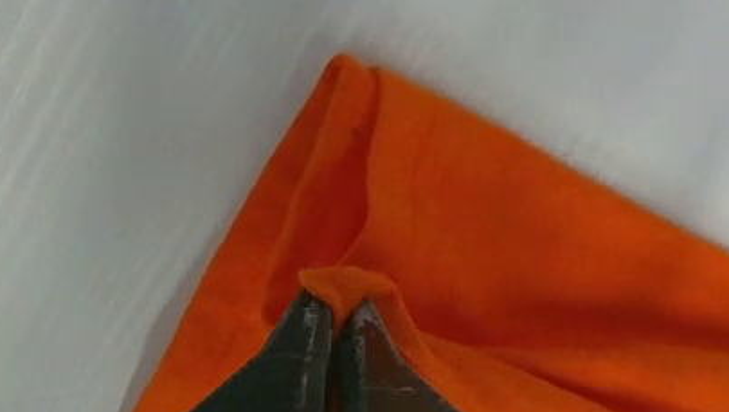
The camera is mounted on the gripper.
[INFO] point (224,90) distance from viewpoint (cm): 17.2
[INFO] point (89,231) observed depth (cm): 17.5
[INFO] sensor-to-point (359,238) distance (cm): 18.0
[INFO] range point (564,110) to point (245,152) (cm): 7.5
[INFO] depth of point (564,110) (cm): 18.6
